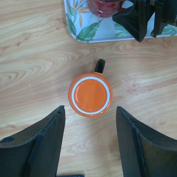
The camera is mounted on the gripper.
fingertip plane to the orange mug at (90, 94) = 97 millimetres.
